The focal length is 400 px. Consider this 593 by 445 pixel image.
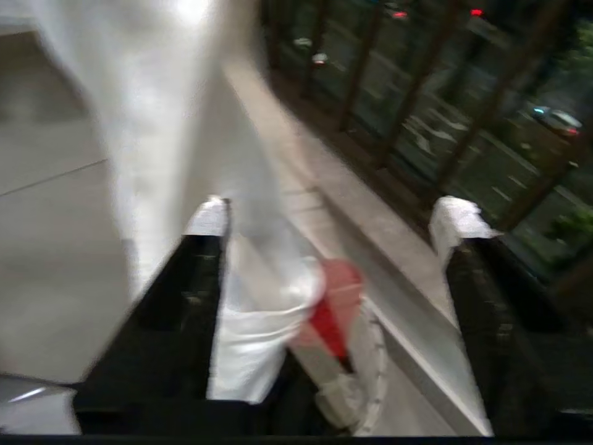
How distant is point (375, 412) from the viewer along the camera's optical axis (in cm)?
52.6

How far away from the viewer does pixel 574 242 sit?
61.5 cm

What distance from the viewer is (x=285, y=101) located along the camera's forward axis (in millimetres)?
962

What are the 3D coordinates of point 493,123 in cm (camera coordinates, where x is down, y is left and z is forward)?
(-15.4, -30.7, 61.8)

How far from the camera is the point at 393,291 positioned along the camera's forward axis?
2.716 feet

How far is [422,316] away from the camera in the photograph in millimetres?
768

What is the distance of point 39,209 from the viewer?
1.015 m

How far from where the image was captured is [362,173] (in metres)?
0.854

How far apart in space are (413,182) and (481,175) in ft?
0.495

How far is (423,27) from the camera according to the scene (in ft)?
2.105

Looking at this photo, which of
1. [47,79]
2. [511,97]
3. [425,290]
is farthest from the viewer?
[47,79]

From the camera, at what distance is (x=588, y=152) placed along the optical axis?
0.532 m

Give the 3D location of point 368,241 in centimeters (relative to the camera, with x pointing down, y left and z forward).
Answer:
(3.8, -14.2, 79.2)

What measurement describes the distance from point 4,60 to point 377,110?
4.192 ft

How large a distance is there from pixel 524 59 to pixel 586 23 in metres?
0.080

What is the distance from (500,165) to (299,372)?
1.489 ft

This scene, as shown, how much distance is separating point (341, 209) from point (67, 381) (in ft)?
2.122

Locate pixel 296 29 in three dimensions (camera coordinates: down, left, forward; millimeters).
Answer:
(-421, 1, 869)

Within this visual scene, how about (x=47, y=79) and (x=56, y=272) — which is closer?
(x=56, y=272)

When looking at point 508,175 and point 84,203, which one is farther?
point 84,203

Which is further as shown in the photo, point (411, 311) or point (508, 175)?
point (411, 311)

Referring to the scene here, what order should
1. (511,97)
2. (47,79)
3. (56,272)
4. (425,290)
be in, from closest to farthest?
1. (511,97)
2. (425,290)
3. (56,272)
4. (47,79)

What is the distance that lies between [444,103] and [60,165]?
100.3 centimetres
